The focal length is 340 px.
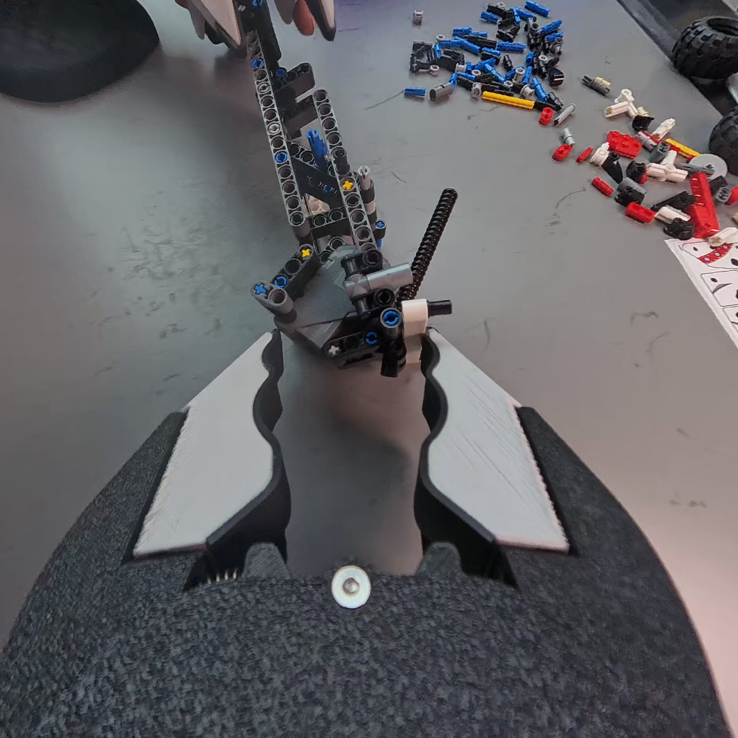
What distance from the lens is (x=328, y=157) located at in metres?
0.154

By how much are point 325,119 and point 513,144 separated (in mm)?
175

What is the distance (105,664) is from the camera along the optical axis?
0.141 ft

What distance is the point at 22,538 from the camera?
0.444ft

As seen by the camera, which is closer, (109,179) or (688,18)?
(109,179)

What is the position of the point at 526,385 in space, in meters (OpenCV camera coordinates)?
(0.081, 0.008, 0.182)

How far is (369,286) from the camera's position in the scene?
0.124 m

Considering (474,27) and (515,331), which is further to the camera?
(474,27)

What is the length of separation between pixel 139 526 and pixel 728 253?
334 millimetres

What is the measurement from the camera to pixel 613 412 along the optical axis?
0.591ft

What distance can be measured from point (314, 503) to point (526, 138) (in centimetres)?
28.9

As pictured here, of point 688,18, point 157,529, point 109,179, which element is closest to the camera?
point 157,529

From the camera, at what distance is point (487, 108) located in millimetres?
267

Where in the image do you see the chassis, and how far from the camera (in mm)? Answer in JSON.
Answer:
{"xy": [300, 169], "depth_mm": 153}

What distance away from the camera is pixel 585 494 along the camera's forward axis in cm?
7.2

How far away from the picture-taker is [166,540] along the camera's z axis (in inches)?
2.37

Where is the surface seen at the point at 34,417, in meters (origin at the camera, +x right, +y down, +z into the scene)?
(-0.156, 0.023, 0.153)

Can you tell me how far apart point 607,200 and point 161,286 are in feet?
0.951
